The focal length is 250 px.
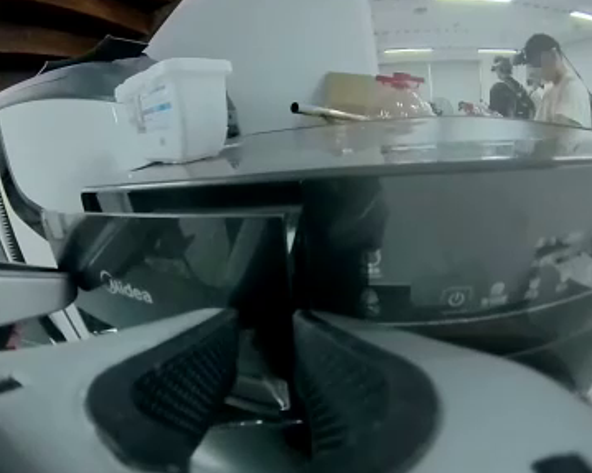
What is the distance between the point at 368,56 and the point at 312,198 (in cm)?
163.1

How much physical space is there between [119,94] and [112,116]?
15.1 cm

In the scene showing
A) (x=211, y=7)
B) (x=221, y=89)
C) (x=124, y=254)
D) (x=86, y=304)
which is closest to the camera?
(x=124, y=254)

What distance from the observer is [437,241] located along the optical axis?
0.12 metres

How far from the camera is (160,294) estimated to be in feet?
0.40

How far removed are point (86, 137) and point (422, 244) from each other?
0.48 metres

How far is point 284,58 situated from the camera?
1.23 m

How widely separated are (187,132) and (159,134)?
0.04 metres

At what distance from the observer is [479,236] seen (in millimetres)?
117

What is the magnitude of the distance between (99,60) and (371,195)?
64.1 cm

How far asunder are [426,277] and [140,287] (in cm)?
15.7

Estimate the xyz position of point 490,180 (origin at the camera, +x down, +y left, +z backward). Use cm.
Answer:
(-2.4, -9.6, -10.6)

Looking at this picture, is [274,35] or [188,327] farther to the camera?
[274,35]

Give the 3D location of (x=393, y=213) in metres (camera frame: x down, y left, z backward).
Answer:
(-0.011, -0.049, -0.122)

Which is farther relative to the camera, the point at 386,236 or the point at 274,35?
the point at 274,35

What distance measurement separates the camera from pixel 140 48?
0.43m

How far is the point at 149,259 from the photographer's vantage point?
0.12 m

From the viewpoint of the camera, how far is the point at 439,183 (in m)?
0.11

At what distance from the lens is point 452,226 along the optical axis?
118mm

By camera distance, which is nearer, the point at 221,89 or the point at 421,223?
the point at 421,223

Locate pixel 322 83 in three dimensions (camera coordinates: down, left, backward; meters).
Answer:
(-0.913, -0.176, -1.319)

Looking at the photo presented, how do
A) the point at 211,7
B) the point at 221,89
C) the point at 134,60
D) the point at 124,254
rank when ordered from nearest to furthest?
the point at 124,254
the point at 221,89
the point at 134,60
the point at 211,7

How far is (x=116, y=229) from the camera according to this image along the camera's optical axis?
0.12 meters
